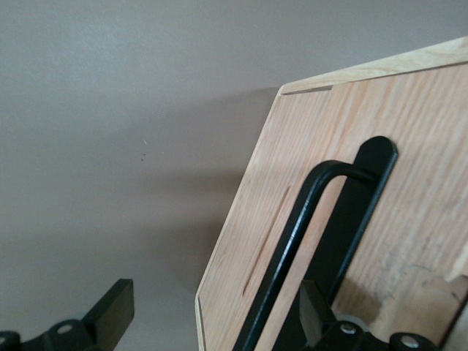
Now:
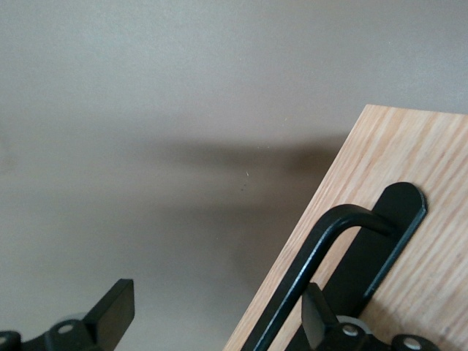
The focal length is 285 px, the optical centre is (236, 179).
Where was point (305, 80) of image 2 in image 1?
[189, 38]
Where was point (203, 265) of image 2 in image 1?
[114, 249]
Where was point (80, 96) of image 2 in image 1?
out of view
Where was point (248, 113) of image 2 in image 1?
[135, 76]
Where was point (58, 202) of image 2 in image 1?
out of view
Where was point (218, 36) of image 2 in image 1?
out of view
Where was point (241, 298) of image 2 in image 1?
[163, 282]
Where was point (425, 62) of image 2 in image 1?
[310, 15]
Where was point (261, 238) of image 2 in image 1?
[173, 211]
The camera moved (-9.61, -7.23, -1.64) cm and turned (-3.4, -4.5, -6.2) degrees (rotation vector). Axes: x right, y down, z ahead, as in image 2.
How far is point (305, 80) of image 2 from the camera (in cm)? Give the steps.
Same point in image 1: (189, 38)
Lens distortion: small
Corrected for the turn = (189, 38) rotated by (3.4, 4.5, 6.2) degrees = (227, 14)
Disparity in x = 227 − 305 = -78 px
Pixels from centre = 227 − 236 = -9 px
Depth = (focal length × move right − pixels from centre × move ahead) ÷ disparity = (285 × (-9.61) − (-9) × (-1.64)) ÷ (-78) = (-2738.85 − 14.76) ÷ (-78) = -2753.61 ÷ (-78) = 35.3 cm
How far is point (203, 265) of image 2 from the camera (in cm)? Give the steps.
Same point in image 1: (114, 249)
Lens distortion: small
Corrected for the turn = (114, 249) rotated by (3.4, 4.5, 6.2) degrees = (135, 218)
Disparity in x = 135 − 203 = -68 px
Pixels from centre = 135 − 236 = -101 px
Depth = (focal length × move right − pixels from centre × move ahead) ÷ disparity = (285 × (-9.61) − (-101) × (-1.64)) ÷ (-68) = (-2738.85 − 165.64) ÷ (-68) = -2904.49 ÷ (-68) = 42.7 cm
